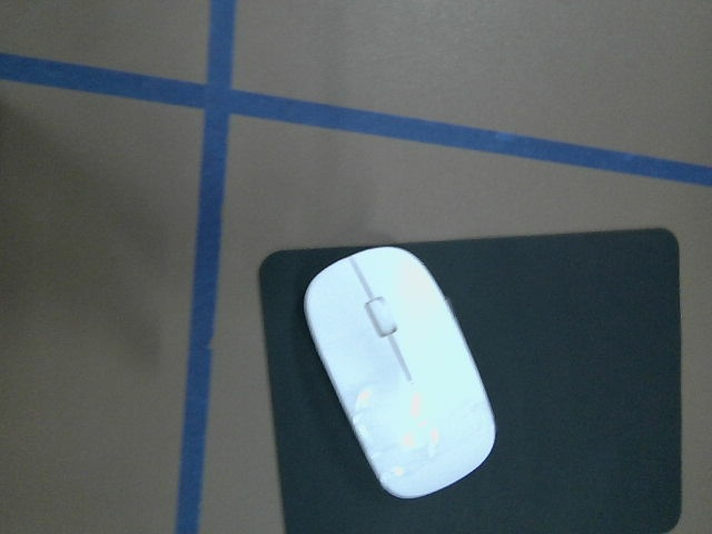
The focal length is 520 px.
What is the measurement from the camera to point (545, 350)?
0.250 m

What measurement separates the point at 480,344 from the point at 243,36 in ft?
0.559

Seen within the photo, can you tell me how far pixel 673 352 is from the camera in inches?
10.39

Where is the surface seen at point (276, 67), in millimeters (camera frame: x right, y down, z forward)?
(-33, -84, 215)

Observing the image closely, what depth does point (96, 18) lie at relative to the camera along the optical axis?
200 millimetres

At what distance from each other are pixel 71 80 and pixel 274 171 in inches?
3.33

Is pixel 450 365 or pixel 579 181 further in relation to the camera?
pixel 579 181

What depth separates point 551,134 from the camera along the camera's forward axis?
0.242 meters

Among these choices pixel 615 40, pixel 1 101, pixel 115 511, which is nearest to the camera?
pixel 1 101

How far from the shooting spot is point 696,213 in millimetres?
261

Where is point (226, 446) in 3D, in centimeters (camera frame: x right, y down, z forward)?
(-5.6, 7.7, 22.3)

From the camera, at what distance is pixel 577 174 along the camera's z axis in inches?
9.69

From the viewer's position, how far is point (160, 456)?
218 mm

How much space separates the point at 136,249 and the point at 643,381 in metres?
0.249

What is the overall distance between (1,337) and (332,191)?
14.4cm

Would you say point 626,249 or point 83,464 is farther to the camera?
point 626,249

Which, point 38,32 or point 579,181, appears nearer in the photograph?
point 38,32

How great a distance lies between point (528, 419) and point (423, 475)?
0.065 m

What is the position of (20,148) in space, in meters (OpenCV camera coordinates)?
(-0.129, -0.047, 0.198)

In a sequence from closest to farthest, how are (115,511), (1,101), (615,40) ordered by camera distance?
(1,101), (115,511), (615,40)

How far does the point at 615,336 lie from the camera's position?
25.7 centimetres

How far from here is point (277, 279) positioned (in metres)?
0.222

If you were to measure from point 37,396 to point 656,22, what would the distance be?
1.066ft
